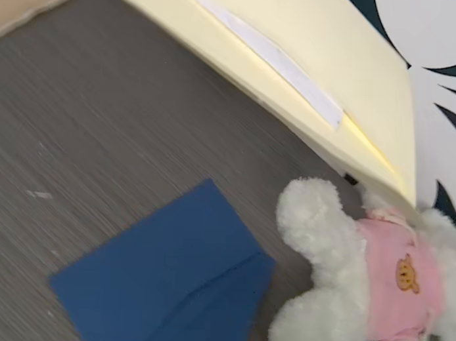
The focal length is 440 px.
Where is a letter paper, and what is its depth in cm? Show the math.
Location: (265, 50)
Opposite edges: (212, 0), (341, 120)
Span in pixels = √((341 − 212)² + (120 − 0)²) = 176 px
True span ≈ 7.5 cm
Distance = focal length × true span ÷ span in pixels = 440 × 7.5 ÷ 176 = 18.8 cm
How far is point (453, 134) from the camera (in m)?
0.571
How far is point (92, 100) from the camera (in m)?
0.529
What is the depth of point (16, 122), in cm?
47.3
